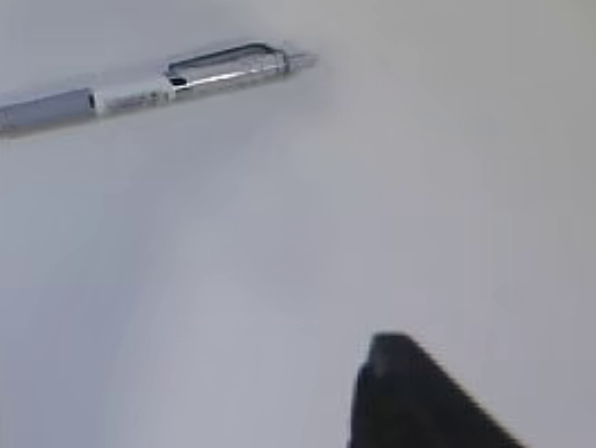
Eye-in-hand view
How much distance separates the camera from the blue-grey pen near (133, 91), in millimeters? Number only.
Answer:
439
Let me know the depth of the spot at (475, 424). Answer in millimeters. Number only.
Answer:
100
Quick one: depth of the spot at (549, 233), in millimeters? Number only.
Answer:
475
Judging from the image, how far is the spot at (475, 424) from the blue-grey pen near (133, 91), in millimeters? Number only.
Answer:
356
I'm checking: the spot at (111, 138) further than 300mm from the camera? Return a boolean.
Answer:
True
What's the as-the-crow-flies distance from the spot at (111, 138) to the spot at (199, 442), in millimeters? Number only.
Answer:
125
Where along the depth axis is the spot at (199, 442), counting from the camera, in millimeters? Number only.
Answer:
430
